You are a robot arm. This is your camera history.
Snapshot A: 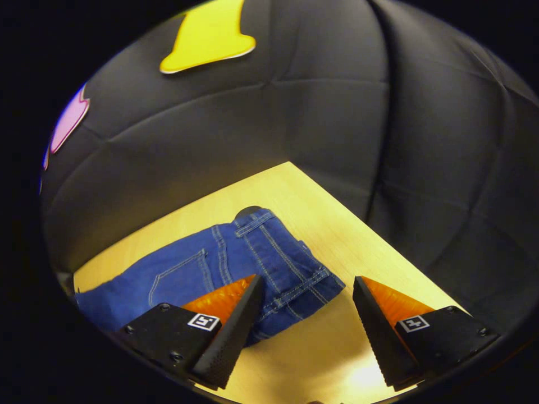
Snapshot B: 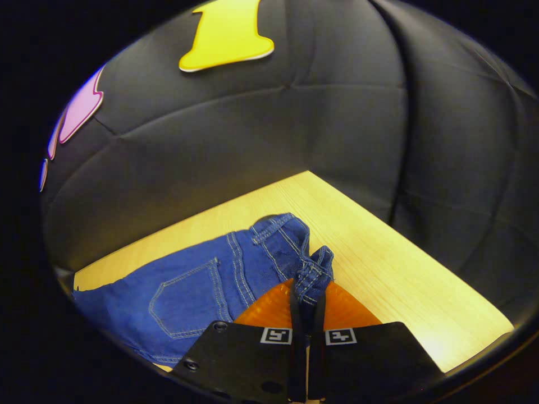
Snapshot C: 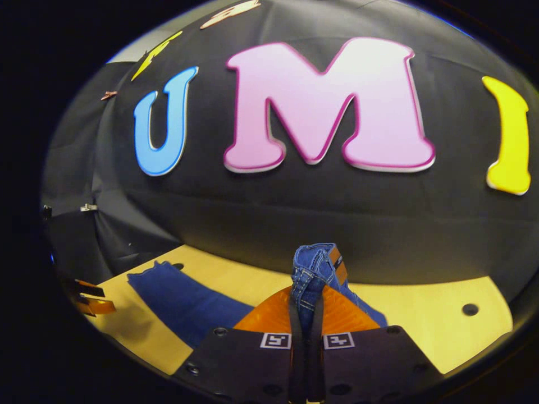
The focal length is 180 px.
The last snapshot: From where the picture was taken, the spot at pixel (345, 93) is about 21.9 cm away.
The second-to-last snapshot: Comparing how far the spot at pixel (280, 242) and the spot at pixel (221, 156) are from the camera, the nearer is the spot at pixel (280, 242).
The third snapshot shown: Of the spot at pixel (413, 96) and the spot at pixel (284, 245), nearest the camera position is the spot at pixel (413, 96).
